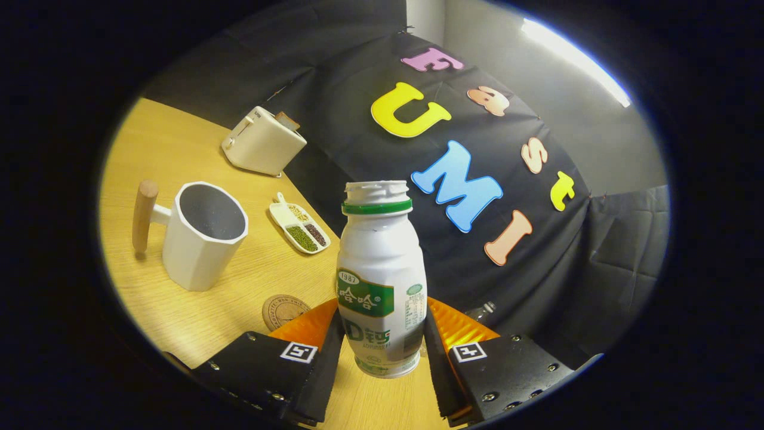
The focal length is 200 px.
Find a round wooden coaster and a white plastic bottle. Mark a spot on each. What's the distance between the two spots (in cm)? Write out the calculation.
Round wooden coaster: pixel (285, 306), depth ≈ 19.5 cm
White plastic bottle: pixel (380, 264), depth ≈ 8.8 cm
Gap across the image ≈ 15.4 cm
Depth gap = 19.5 - 8.8 = 10.7 cm
Straight-line distance = √(gap across the image² + depth gap²) = √(15.4² + 10.7²) = 18.8 cm
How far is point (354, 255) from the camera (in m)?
0.09
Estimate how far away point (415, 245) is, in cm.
10.0
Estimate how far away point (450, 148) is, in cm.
55.1
